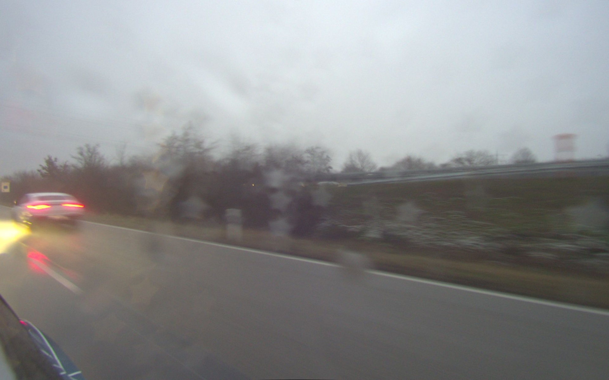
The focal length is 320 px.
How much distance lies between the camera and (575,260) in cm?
1042

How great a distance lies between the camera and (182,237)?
11.0 meters

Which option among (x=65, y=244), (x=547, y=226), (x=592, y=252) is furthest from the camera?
(x=547, y=226)

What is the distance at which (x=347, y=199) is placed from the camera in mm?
20418

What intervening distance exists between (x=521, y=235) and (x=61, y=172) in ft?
185

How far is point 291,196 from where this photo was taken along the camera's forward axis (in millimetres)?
16973

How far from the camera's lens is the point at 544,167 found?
49.0 ft

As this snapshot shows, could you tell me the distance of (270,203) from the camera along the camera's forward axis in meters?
15.6

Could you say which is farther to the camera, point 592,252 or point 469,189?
point 469,189

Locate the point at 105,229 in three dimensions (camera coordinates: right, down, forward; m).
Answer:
(-8.85, 1.78, 14.41)

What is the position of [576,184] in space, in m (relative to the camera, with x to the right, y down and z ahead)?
(11.46, -0.16, 13.12)

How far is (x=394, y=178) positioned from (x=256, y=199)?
10.6m

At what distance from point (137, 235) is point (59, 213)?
2.68m

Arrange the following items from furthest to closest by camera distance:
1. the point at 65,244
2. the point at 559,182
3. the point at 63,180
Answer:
1. the point at 63,180
2. the point at 559,182
3. the point at 65,244

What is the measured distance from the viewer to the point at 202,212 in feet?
57.2

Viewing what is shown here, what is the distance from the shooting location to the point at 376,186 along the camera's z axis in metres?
20.1

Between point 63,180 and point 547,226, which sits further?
point 63,180

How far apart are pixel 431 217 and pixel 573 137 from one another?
7.09 metres

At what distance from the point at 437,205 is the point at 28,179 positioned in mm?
74181

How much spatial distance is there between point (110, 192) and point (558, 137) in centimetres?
3217

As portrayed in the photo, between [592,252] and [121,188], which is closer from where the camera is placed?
[592,252]

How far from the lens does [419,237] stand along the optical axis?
579 inches

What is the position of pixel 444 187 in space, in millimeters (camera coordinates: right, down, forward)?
(7733, -87, 16856)
